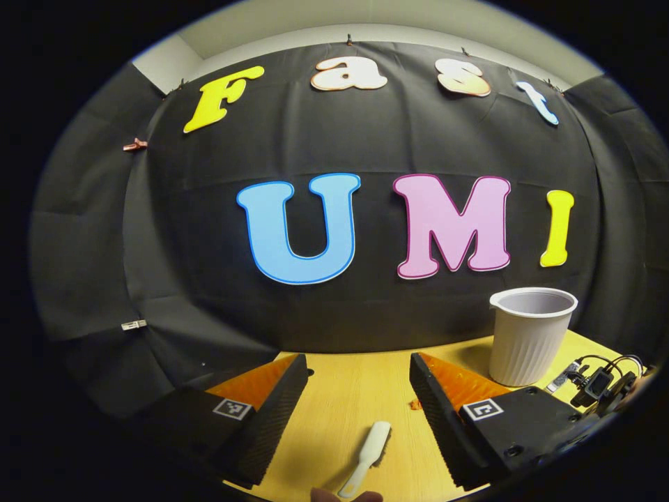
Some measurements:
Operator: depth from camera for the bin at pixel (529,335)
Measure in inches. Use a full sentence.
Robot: Along the camera's viewing axis, the bin at pixel (529,335) is 12in out.
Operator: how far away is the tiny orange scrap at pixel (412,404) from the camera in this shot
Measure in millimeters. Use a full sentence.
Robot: The camera sees the tiny orange scrap at pixel (412,404) at a depth of 372mm.
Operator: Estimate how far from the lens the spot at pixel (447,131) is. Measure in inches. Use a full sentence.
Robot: From where the picture was taken, the spot at pixel (447,131) is about 21in away.
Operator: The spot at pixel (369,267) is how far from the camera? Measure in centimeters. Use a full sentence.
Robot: From the viewpoint of this photo, the spot at pixel (369,267) is 61cm away.
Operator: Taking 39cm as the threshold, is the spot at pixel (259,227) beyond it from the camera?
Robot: yep
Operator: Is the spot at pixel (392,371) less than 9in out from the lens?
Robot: nope
